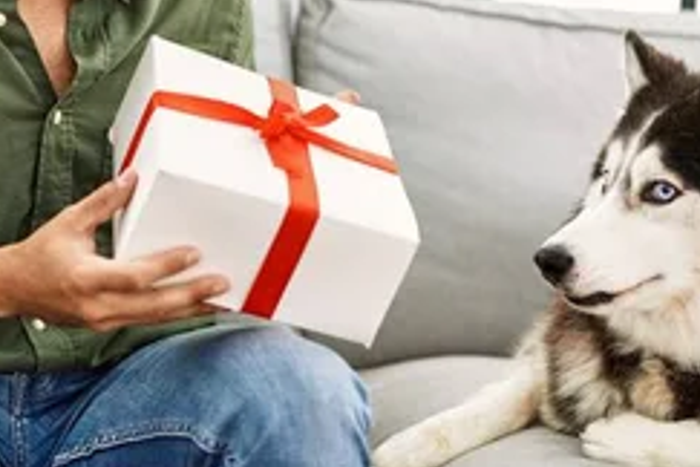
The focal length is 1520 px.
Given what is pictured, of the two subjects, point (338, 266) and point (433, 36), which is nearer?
point (338, 266)

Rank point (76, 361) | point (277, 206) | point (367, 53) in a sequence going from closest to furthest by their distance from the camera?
point (277, 206) < point (76, 361) < point (367, 53)

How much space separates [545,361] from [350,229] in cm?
46

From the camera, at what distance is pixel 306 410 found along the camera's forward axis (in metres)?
1.33

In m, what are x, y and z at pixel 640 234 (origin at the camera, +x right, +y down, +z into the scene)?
(0.29, 0.00, 1.50)

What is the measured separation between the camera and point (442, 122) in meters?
2.00

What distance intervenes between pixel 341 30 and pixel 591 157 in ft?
1.24

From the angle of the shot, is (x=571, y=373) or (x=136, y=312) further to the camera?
(x=571, y=373)

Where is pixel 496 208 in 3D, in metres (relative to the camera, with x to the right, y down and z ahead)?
(0.19, -0.03, 1.96)

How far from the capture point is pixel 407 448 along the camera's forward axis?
1603 millimetres

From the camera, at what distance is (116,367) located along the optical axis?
1479 millimetres

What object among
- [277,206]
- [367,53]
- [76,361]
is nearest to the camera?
[277,206]

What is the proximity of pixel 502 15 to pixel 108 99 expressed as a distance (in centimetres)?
74

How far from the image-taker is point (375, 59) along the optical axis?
2028mm

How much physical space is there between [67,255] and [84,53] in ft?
1.08

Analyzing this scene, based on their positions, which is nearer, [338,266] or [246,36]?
[338,266]

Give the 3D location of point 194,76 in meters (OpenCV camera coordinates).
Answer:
(-0.14, -0.14, 1.36)

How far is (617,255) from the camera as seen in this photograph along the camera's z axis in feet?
4.91

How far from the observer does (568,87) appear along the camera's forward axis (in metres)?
2.03

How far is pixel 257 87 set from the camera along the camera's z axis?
1405 millimetres

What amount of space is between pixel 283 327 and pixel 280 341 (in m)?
0.07

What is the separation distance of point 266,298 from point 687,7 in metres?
1.52

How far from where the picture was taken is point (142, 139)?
1.31 m
